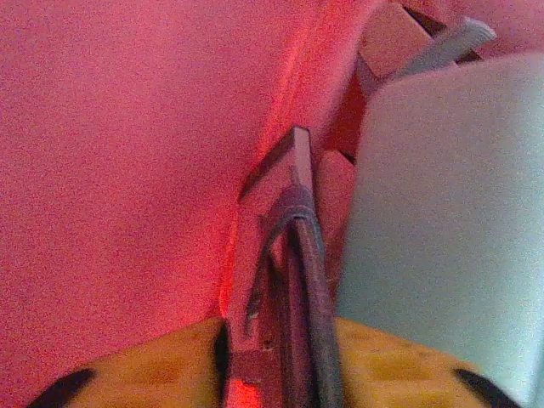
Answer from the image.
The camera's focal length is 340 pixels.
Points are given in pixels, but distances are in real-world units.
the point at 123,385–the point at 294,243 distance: 1.8 in
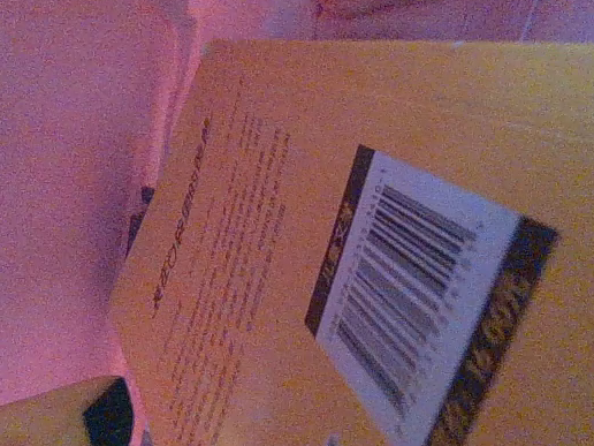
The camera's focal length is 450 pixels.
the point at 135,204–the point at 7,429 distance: 6.9 in
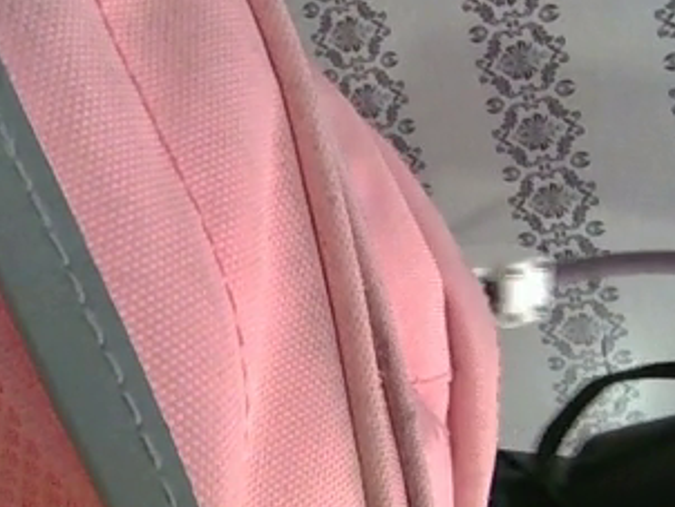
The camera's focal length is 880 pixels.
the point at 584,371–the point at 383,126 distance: 11.1 in
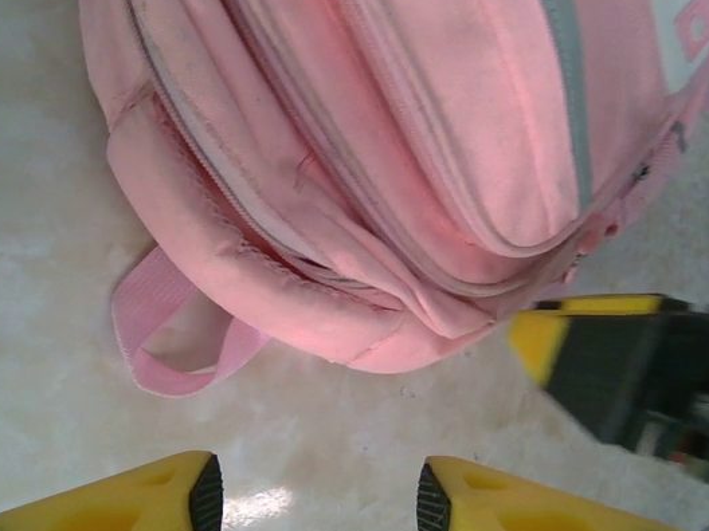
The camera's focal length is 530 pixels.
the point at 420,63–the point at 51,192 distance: 5.7 in
